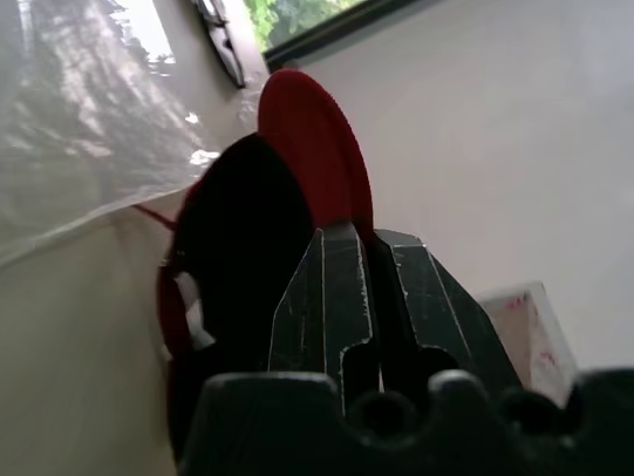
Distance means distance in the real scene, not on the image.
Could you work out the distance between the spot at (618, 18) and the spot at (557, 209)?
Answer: Roughly 0.278 meters in a straight line.
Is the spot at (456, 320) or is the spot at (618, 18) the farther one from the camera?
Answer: It would be the spot at (618, 18).
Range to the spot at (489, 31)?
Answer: Around 0.680 meters.
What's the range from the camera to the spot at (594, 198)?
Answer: I'd estimate 0.605 meters.
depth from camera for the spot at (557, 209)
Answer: About 0.624 meters.
